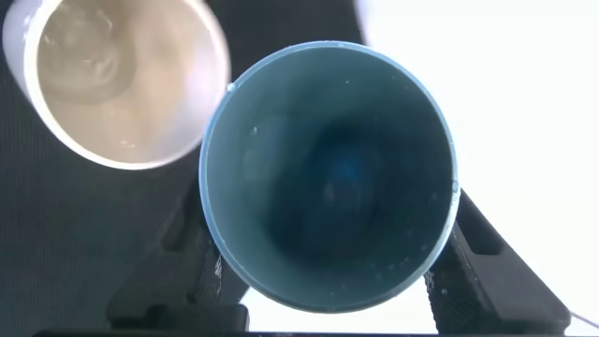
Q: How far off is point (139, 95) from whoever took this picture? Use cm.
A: Estimated at 17.9cm.
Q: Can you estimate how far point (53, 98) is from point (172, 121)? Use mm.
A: Somewhere around 66mm.
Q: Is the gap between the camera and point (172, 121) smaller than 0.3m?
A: yep
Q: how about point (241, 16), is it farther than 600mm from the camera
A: nope
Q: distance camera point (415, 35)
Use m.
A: Its depth is about 0.409m.
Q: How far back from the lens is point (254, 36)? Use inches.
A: It's roughly 11.0in from the lens.
